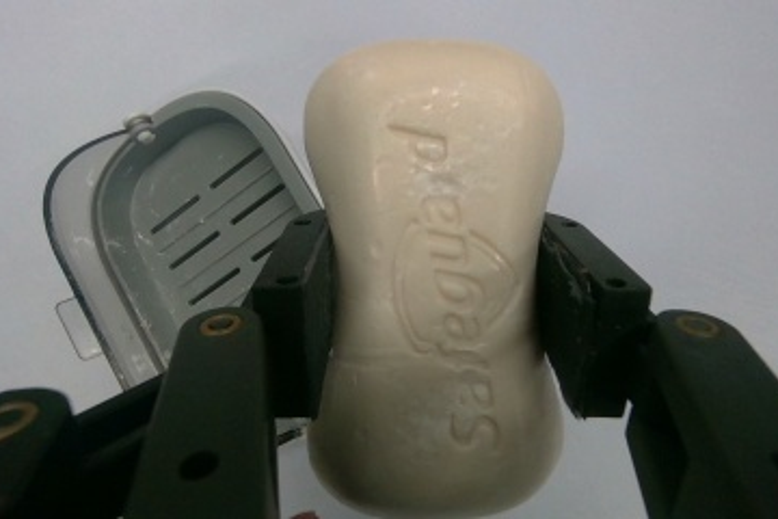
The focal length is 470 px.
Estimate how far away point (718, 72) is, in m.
0.227
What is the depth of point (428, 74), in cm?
7.4
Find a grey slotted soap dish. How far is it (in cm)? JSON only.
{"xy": [197, 191], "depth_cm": 17.8}
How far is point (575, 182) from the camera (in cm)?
21.8
